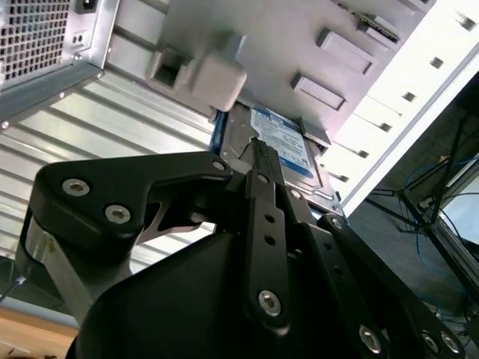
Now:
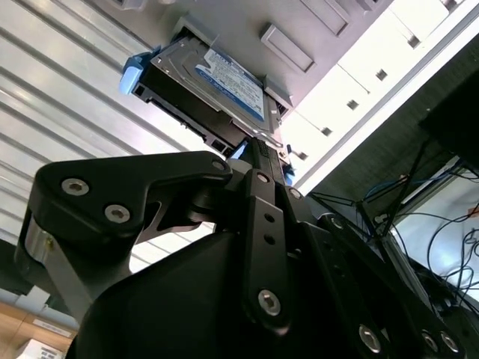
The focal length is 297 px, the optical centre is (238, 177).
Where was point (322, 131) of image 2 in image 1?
[359, 153]
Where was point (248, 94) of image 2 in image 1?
[293, 149]
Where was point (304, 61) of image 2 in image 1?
[335, 101]
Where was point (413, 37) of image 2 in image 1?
[436, 59]
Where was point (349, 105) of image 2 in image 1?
[381, 127]
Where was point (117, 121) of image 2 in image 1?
hidden
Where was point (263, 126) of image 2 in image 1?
[312, 183]
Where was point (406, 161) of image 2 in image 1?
[445, 141]
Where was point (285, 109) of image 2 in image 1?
[325, 148]
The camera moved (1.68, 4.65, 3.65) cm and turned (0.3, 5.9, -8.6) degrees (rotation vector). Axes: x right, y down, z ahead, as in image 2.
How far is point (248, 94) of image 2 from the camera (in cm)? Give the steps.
In image 1: (293, 149)
Lens distortion: small
With the camera's turn undone = (293, 149) rotated by (-0.3, -5.9, 8.6) degrees = (265, 157)
Shift in y = 157 - 94 = 63 px
Pixels from centre = 157 - 177 = -20 px
Depth = (focal length * move down - pixels from centre * move ahead) / shift = (297 * 4.65 - (-20) * 3.65) / 63 = (1381.05 - (-73)) / 63 = 1454.05 / 63 = 23.1 cm
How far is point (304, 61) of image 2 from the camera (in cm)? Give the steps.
In image 1: (335, 101)
Lens distortion: small
With the camera's turn undone = (335, 101) rotated by (-0.3, -5.9, 8.6) degrees = (312, 117)
Shift in y = 117 - 61 = 56 px
Pixels from centre = 117 - 177 = -60 px
Depth = (focal length * move down - pixels from centre * move ahead) / shift = (297 * 4.65 - (-60) * 3.65) / 56 = (1381.05 - (-219)) / 56 = 1600.05 / 56 = 28.6 cm
